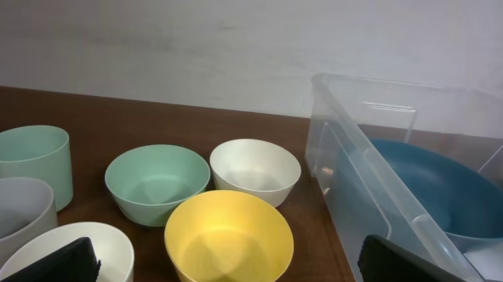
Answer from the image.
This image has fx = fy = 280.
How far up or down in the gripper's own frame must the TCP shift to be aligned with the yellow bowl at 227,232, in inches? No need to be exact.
Shift 6 inches down.
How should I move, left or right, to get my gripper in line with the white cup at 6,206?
Looks like left.
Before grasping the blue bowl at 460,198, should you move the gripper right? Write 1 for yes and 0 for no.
1
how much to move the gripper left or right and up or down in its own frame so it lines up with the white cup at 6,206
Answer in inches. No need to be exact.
It's 8 inches left and 3 inches down.
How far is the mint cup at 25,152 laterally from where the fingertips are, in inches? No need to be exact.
Close to 9 inches left.
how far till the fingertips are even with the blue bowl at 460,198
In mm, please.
228 millimeters ahead.
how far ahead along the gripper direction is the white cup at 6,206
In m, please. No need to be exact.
The white cup at 6,206 is 0.12 meters ahead.
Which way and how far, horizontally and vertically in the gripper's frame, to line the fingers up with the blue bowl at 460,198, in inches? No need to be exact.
Go 12 inches right and 5 inches down.
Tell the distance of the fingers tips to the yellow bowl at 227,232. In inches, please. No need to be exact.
I estimate 9 inches.
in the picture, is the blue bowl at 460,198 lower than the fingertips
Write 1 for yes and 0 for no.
0.
